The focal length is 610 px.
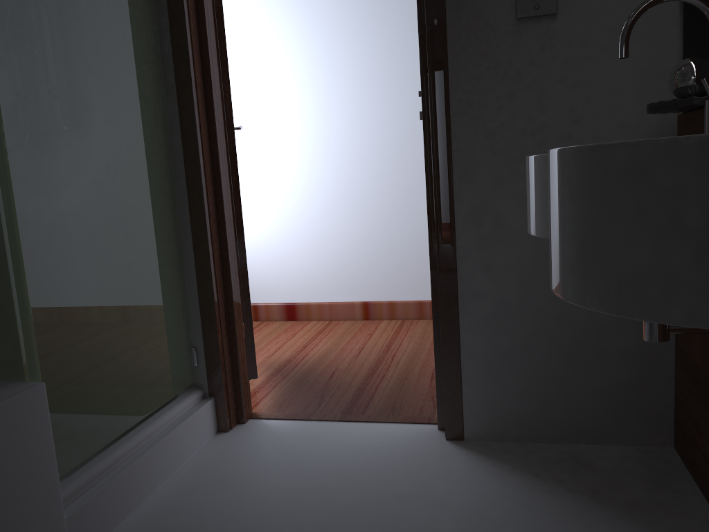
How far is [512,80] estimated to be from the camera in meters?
1.74

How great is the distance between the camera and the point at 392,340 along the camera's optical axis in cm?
313

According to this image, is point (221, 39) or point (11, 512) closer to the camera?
point (11, 512)

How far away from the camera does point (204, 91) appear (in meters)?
2.03

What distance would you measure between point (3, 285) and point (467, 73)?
131cm

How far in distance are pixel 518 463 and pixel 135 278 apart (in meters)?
1.23

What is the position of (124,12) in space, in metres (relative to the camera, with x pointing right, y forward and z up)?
(-0.66, 1.78, 0.73)

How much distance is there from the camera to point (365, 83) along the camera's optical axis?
134 inches

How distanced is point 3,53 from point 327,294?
8.10 feet

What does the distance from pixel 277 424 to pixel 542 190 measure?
1348 millimetres

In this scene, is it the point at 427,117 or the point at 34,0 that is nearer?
the point at 34,0

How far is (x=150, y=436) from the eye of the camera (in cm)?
179

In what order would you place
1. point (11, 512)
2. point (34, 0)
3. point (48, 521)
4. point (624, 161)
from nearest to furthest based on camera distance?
point (624, 161)
point (11, 512)
point (48, 521)
point (34, 0)

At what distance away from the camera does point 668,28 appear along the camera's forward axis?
5.34ft

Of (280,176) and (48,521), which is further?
(280,176)

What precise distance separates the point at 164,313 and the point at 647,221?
1.64 metres

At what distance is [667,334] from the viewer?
129cm

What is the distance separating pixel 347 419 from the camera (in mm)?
2160

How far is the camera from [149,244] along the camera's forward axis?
1.87 meters

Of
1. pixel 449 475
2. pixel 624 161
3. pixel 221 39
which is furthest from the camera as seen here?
pixel 221 39

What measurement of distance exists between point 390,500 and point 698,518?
0.74 metres

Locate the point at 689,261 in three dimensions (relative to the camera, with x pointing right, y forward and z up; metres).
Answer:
(0.29, 0.53, 0.00)

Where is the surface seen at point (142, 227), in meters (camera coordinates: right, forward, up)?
(-0.63, 1.83, 0.11)
